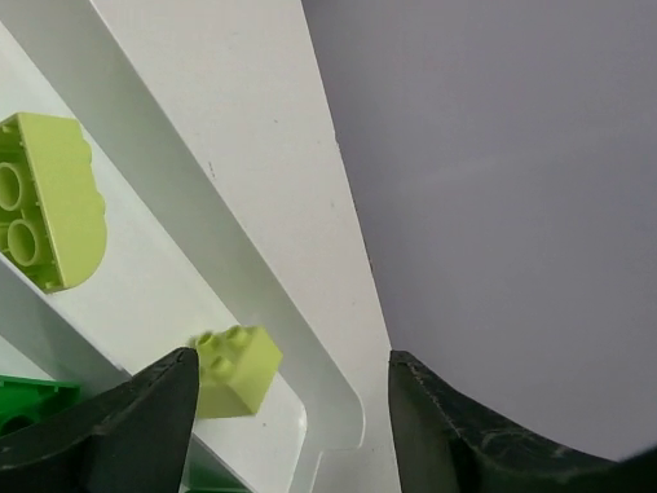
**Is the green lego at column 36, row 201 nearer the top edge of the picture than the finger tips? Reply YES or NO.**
YES

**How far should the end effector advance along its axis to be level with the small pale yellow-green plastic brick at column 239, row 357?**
approximately 27 mm

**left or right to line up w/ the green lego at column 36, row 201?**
left

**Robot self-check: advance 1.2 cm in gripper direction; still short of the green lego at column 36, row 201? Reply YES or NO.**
YES

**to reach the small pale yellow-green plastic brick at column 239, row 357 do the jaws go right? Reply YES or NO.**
NO

